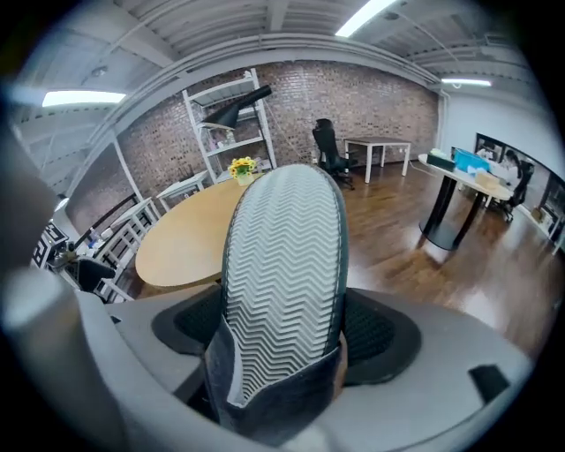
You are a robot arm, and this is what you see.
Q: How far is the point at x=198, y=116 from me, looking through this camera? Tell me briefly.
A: It's roughly 1.82 m from the lens.
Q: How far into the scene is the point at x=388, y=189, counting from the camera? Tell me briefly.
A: Estimated at 1.97 m.
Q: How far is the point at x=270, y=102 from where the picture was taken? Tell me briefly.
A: 1.98 m from the camera.
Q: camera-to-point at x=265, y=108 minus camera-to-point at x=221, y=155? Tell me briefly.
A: Looks like -0.35 m.
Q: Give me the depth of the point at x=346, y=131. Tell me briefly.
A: The depth is 2.46 m.
